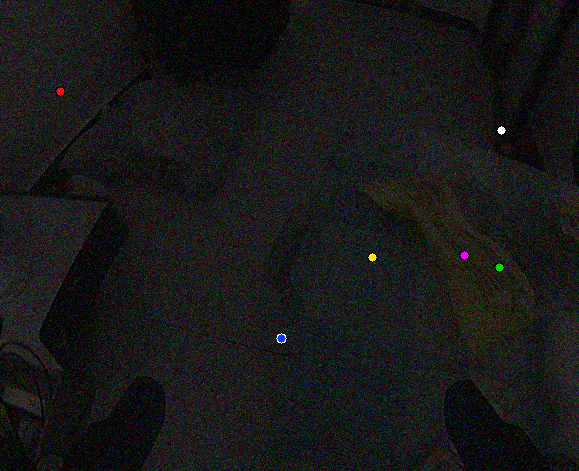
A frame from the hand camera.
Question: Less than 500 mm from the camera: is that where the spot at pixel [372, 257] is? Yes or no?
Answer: Yes.

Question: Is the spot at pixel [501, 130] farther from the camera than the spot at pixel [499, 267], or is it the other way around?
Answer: spot at pixel [501, 130]

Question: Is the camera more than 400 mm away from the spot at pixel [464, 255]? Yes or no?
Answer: No.

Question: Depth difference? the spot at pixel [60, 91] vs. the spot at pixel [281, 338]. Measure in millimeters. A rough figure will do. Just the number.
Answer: 117

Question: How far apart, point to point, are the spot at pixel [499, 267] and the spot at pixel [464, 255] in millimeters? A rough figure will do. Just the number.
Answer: 21

